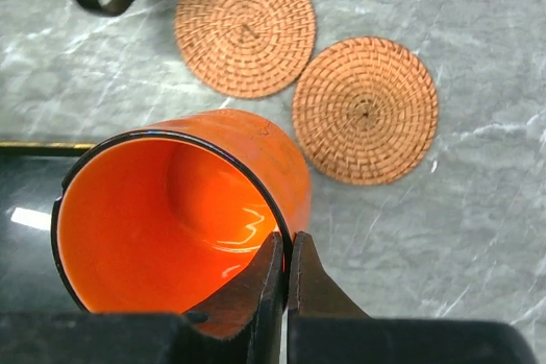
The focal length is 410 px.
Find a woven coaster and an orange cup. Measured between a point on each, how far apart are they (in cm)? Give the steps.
Woven coaster: at (365, 103), depth ≈ 29.7 cm
Orange cup: at (170, 205), depth ≈ 20.2 cm
Offset in the image plane ≈ 13.1 cm
Depth offset = 29.7 - 20.2 = 9.5 cm
Distance = sqrt(offset in the image plane^2 + depth offset^2) = sqrt(13.1^2 + 9.5^2) = 16.2 cm
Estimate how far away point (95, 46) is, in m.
0.290
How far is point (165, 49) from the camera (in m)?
0.292
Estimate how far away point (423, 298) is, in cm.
32.0
